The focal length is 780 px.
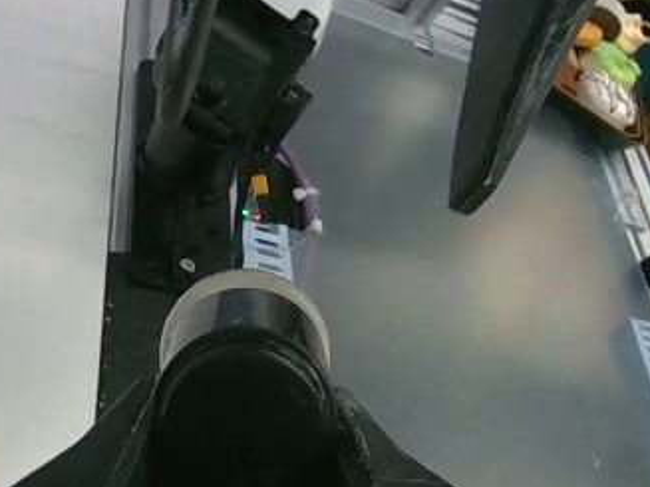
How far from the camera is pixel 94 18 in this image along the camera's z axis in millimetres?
598

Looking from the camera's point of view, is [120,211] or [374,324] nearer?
[120,211]

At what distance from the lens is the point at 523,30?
0.463ft

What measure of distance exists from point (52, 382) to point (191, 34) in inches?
12.73

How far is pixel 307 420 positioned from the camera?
10.9cm

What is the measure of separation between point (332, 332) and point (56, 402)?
7.90 inches

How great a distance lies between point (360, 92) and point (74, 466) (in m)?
0.644

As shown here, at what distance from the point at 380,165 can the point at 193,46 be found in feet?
1.762

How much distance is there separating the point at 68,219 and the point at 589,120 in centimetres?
59.3

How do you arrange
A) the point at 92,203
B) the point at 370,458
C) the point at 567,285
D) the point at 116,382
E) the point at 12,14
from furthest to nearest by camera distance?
the point at 567,285
the point at 12,14
the point at 92,203
the point at 116,382
the point at 370,458

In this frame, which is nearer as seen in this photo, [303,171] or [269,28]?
[269,28]

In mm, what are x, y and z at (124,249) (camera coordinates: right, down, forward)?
(-128, 4, 485)

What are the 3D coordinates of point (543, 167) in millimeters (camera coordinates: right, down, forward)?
(212, -72, 799)

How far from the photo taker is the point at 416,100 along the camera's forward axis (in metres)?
0.752

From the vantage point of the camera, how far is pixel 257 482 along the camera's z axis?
0.355 ft

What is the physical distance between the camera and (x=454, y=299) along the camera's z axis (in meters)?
0.617

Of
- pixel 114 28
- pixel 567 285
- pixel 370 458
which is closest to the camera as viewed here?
pixel 370 458

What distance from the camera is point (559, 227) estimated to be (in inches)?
29.51

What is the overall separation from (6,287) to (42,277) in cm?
2.3

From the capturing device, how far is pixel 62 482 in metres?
0.090

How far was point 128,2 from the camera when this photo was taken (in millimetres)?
625

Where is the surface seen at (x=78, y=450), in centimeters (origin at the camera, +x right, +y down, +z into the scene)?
(-3.4, 2.8, 10.1)

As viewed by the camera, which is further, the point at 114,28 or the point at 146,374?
the point at 114,28
